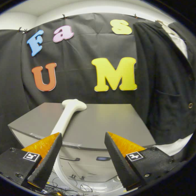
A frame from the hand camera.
Prompt: Which is further off, the surface at (149, 120) or the surface at (132, 81)? Tell me briefly.
Response: It would be the surface at (132, 81).

Prompt: How far away from the viewer does the steamer located at (68, 114) sit? A rough figure will do. Tell me briefly.
Response: 301 mm.

Prompt: depth of the table located at (99, 122)
A rough figure will do. Tell me briefly.
Response: Looks like 307 mm.

Prompt: Which lies at the greater depth: the surface at (135, 129) or the surface at (69, 66)? Tell me briefly.
Response: The surface at (69, 66) lies farther out.

Prompt: I need the actual distance from the surface at (78, 53) to the table located at (99, 122), not the on-screen one. A rough figure will do. Tell me briefly.
Response: About 614 mm, straight-line.

Prompt: From the camera, how far is the surface at (78, 53)? A rough figure will do. Tell me briefly.
Response: Roughly 624 mm from the viewpoint.

Prompt: Along the viewing direction, how far away is the surface at (92, 85)? A rough figure will do. Tell me briefly.
Response: The surface at (92, 85) sits about 712 mm away.

Prompt: Tell me if the surface at (83, 126) is nearer to the camera than 130 mm. (yes/no)
Response: no

